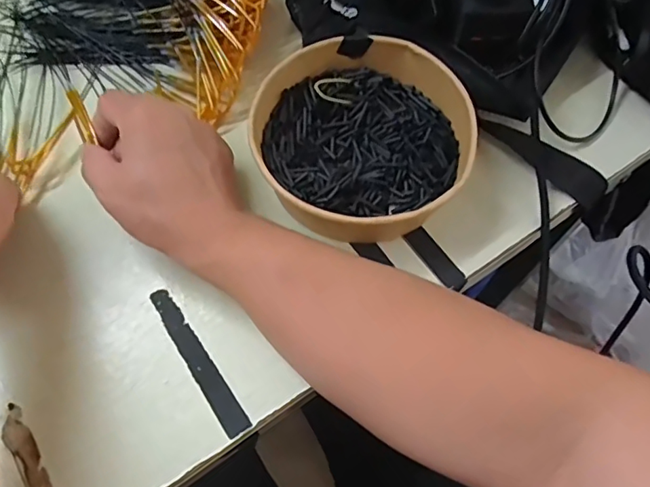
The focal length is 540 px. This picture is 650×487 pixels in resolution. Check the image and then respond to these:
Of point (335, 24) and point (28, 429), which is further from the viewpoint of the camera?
point (335, 24)

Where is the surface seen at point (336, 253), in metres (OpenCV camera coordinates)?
(0.006, 0.006, 0.308)

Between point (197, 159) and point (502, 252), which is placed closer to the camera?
point (197, 159)

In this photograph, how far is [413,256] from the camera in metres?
0.354

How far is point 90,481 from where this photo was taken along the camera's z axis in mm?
298

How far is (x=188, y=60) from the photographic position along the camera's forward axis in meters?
0.394

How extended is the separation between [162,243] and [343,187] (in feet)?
0.383

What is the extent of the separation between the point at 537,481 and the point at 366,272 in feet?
0.428

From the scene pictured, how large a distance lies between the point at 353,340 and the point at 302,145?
0.150 m

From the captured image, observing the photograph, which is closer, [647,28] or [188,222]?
[188,222]

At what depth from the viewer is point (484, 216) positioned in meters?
0.370

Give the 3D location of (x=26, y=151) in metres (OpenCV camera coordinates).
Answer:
(-0.210, -0.064, 0.378)

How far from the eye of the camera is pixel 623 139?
437 millimetres

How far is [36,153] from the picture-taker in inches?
14.91

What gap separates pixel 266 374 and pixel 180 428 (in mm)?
58

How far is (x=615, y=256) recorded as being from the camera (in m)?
0.849

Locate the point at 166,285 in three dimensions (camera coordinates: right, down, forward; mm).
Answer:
(-102, 27, 345)

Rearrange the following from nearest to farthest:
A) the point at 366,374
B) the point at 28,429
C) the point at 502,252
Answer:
1. the point at 366,374
2. the point at 28,429
3. the point at 502,252

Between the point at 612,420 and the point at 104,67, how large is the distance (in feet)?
1.330

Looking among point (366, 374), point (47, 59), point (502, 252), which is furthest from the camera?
point (47, 59)

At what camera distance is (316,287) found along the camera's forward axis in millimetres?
290

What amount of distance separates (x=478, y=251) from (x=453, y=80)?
0.114 meters

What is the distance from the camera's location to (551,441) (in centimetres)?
24.4
